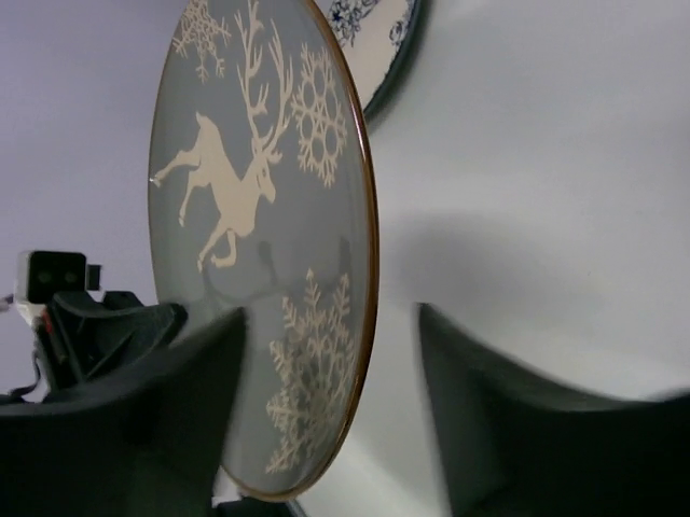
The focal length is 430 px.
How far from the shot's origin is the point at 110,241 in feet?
2.007

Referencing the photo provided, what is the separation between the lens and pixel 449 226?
319mm

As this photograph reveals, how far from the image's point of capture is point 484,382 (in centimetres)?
8.1

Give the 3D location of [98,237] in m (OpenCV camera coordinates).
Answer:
(-0.355, -0.035, 0.604)

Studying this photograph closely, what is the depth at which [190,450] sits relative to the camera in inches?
3.79

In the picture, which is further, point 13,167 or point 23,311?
point 13,167

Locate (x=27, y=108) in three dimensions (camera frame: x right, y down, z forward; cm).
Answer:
(-41.7, -20.0, 54.9)

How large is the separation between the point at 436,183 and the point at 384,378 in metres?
0.165

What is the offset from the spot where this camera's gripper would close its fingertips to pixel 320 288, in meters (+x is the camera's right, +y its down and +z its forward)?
(-0.003, -0.011, -0.016)

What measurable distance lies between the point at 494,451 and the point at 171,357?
0.234 feet

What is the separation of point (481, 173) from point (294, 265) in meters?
0.201

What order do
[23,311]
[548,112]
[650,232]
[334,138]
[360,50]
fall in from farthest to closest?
[360,50], [23,311], [548,112], [650,232], [334,138]

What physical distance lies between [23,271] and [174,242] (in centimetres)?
16.1

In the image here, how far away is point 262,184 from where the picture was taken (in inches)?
6.30

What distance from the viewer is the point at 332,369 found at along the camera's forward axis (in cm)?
12.8

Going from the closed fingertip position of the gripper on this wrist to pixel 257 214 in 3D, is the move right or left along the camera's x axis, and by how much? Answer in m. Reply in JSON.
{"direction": "left", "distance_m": 0.030}

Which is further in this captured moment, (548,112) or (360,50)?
(360,50)

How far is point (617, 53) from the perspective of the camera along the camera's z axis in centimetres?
22.8

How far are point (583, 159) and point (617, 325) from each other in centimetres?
9.3

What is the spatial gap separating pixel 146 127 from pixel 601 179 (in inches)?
23.81

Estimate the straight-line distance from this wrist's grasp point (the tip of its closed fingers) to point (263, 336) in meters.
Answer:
0.034

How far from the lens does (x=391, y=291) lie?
0.367m

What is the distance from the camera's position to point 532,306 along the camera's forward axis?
248mm

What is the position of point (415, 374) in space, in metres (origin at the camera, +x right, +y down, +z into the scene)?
(0.052, 0.086, 0.324)

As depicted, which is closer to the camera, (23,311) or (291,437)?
(291,437)

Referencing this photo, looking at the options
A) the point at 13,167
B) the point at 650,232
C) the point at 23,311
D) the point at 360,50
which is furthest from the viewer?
the point at 13,167

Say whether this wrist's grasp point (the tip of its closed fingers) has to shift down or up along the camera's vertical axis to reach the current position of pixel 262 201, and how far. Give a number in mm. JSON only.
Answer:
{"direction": "up", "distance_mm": 42}
